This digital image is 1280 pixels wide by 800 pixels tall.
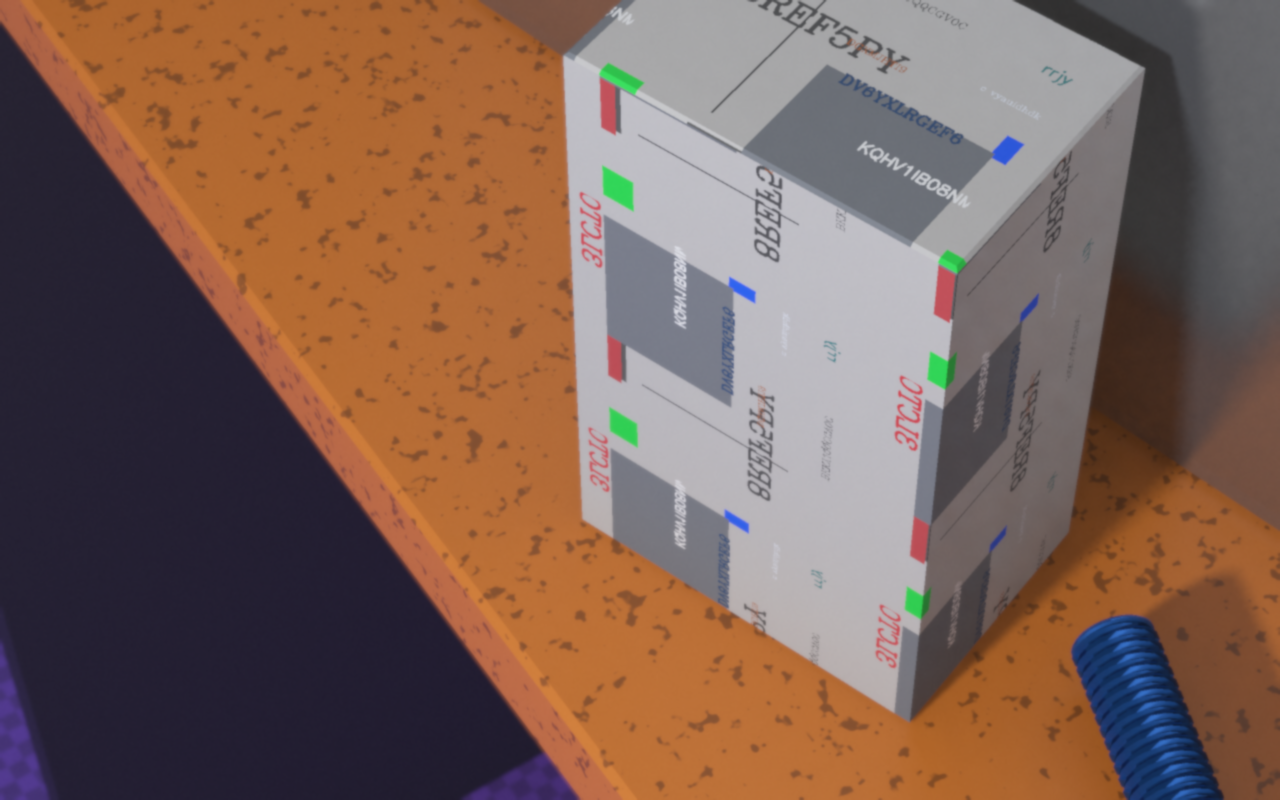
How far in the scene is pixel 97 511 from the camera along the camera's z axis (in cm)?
134.3

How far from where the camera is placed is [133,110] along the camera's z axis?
0.832 metres

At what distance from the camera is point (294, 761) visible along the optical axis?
1.571m

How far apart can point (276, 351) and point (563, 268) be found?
74 millimetres

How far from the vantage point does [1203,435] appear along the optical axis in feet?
2.416

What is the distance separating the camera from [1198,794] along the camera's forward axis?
0.677 metres

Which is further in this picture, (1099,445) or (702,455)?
(1099,445)

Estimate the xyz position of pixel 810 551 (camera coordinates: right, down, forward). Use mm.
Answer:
(37, 33, 692)

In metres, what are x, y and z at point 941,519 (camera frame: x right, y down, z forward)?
(0.062, 0.025, 0.658)

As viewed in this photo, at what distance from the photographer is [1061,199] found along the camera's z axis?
0.620 metres

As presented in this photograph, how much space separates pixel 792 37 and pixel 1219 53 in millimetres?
83

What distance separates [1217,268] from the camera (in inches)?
26.64

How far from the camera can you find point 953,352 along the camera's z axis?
61.2 cm

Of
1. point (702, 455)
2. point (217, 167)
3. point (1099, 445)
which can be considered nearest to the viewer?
point (702, 455)

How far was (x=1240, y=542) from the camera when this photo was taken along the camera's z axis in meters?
0.744

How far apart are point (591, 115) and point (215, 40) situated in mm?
239

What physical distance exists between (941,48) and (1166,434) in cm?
16.0

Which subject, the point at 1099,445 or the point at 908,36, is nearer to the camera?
the point at 908,36

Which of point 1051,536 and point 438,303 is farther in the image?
point 438,303

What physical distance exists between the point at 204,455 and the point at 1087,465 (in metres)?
0.667

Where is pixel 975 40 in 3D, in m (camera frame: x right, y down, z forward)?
(0.066, -0.070, 0.626)

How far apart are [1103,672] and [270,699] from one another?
0.872m

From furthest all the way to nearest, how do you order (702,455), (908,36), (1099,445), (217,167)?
(217,167) > (1099,445) > (702,455) > (908,36)
